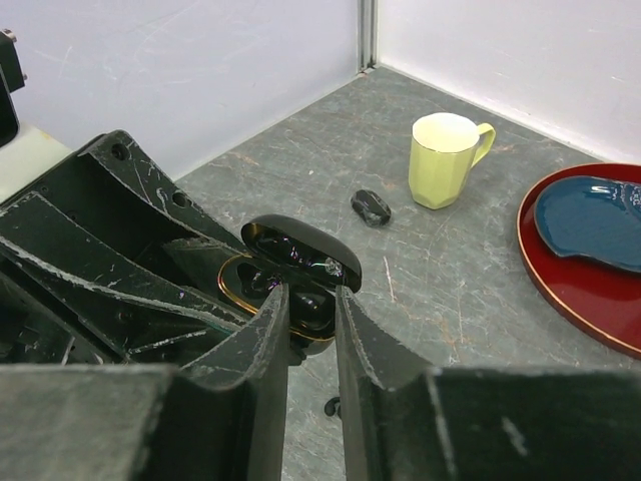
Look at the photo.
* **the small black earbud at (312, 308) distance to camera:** 0.15 m.
